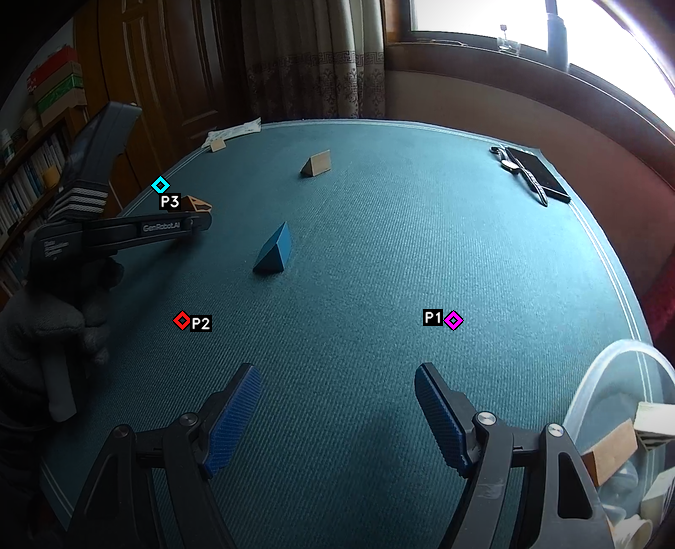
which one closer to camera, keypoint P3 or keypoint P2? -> keypoint P2
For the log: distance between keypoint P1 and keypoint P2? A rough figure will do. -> 20 cm
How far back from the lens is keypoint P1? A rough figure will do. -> 16 cm
